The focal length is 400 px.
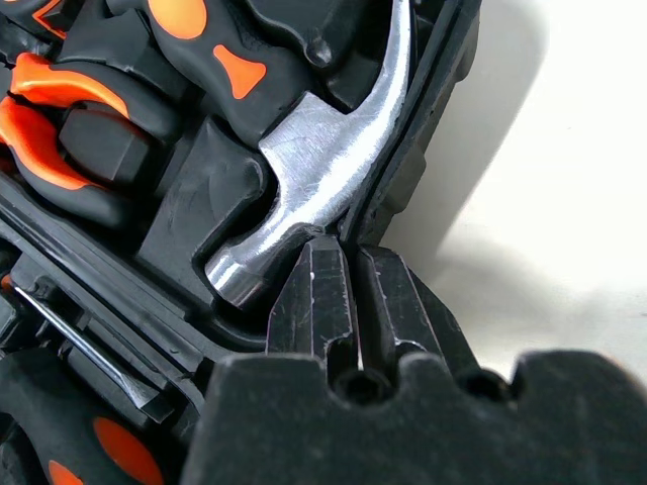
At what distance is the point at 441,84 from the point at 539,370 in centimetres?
7.3

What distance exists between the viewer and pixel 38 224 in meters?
0.155

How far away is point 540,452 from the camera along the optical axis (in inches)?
1.87

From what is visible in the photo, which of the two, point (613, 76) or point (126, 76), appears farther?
point (126, 76)

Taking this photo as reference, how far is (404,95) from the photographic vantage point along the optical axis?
10.2 centimetres

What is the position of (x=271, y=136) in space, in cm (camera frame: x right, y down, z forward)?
(-1.4, -2.9, 11.5)

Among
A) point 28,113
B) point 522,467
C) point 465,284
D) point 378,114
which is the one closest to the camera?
point 522,467

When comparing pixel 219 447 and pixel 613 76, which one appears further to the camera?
pixel 613 76

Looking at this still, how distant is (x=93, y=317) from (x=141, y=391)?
0.034m

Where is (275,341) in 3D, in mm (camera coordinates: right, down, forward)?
(-8, 18, 71)

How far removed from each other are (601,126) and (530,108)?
20mm

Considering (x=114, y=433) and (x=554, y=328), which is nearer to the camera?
(x=554, y=328)

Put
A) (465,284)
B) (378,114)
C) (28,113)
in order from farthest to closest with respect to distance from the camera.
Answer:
1. (28,113)
2. (465,284)
3. (378,114)

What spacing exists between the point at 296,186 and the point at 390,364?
0.201 feet

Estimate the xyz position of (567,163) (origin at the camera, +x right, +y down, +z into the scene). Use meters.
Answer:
(0.075, -0.022, 0.121)

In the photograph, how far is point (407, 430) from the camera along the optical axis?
5.1 cm

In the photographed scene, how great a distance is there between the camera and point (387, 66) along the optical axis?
0.103 meters

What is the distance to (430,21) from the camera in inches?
4.21

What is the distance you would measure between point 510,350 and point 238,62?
4.76 inches

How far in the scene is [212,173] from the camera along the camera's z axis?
0.408 feet

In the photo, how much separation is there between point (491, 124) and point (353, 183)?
0.057m

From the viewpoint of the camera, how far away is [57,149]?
15.7cm

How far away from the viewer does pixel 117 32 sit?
0.476 ft
